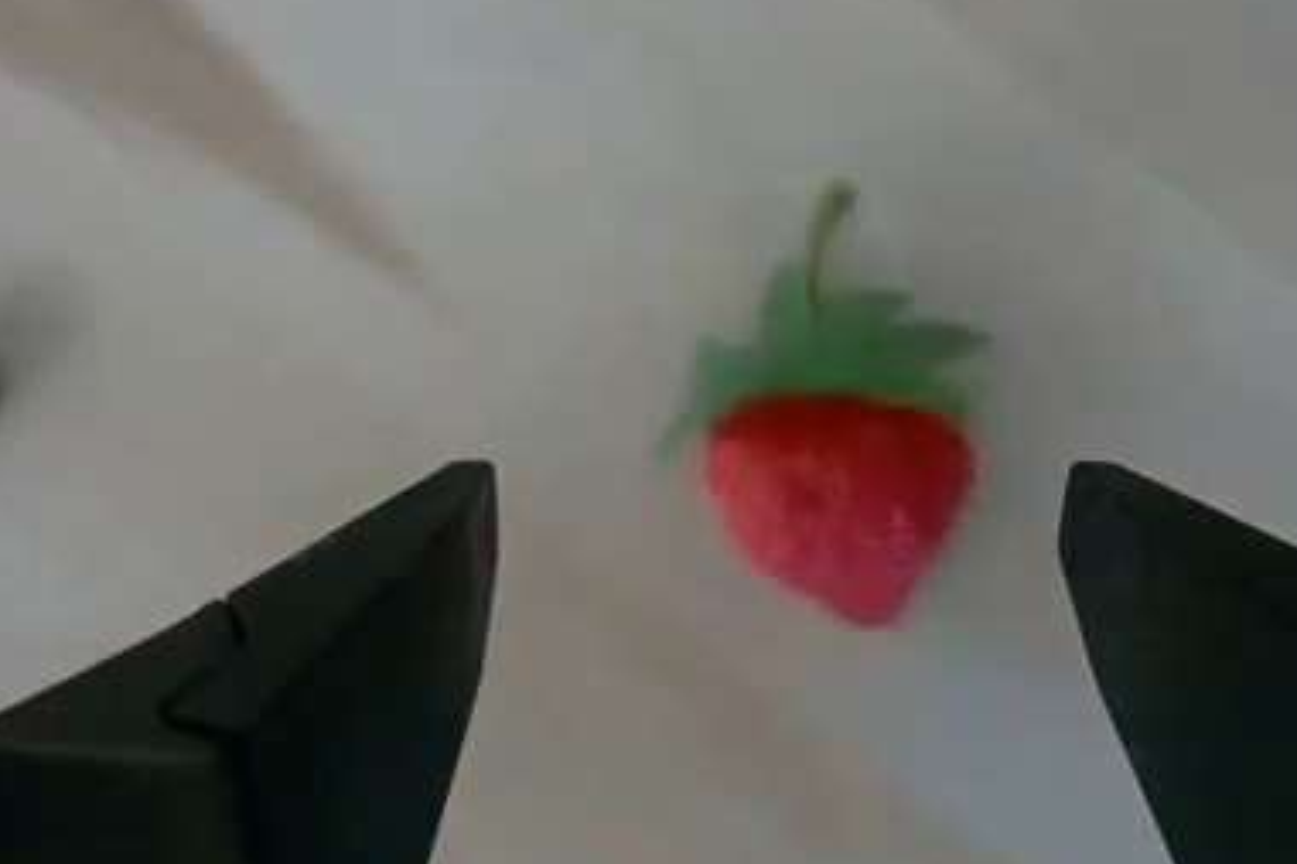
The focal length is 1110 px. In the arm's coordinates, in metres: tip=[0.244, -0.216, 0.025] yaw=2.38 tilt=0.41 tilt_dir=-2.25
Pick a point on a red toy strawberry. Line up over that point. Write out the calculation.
Red toy strawberry: pixel (827, 404)
Spot straight below the gripper: (800, 505)
Gap right in the image ≈ 0.005 m
Gap up in the image ≈ 0.011 m
Image right, in the arm's axes = (cos(yaw), sin(yaw)) = (cos(2.38), sin(2.38)) = (-0.724, 0.690)
Image up, in the arm's axes = (-sin(yaw), cos(yaw)) = (-0.690, -0.724)
Move = gap right × image right + gap up × image up = 0.005 × (-0.724, 0.690) + 0.011 × (-0.690, -0.724) = (-0.011, -0.005) m
Goal = tip + move = (0.244, -0.216) + (-0.011, -0.005) = (0.233, -0.221) m
Length of the move = √((-0.011)² + (-0.005)²) = 0.012 m
Already lined up (within 0.02 m)? 0.012 < 0.02, so yes
